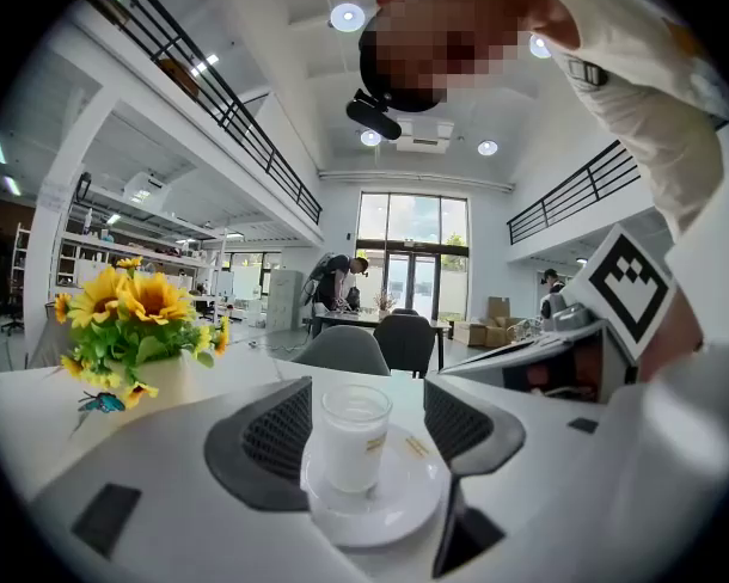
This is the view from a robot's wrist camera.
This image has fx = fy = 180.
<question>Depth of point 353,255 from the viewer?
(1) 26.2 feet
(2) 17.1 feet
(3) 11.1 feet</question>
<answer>2</answer>
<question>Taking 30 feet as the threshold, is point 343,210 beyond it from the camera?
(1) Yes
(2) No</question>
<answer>2</answer>
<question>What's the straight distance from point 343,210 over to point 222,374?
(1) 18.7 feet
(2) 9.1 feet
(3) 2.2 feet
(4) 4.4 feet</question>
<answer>1</answer>
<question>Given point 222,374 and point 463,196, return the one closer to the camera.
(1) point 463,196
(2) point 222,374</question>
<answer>2</answer>
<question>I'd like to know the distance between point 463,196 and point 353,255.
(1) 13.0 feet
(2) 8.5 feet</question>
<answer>1</answer>
